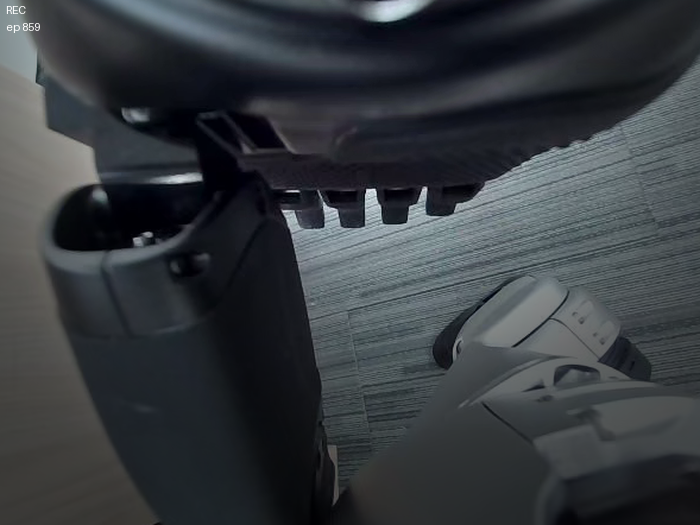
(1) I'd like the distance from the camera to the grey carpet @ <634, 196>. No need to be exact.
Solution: around 52 cm
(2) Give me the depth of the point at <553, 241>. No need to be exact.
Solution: around 55 cm
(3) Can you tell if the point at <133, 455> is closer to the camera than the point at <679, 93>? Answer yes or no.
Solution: yes
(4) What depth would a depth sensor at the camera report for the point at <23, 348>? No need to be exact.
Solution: around 30 cm
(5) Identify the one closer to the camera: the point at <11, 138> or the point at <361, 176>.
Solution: the point at <361, 176>
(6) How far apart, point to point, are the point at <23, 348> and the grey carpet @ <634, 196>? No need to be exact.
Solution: around 74 cm
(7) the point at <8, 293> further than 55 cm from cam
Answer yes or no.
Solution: no
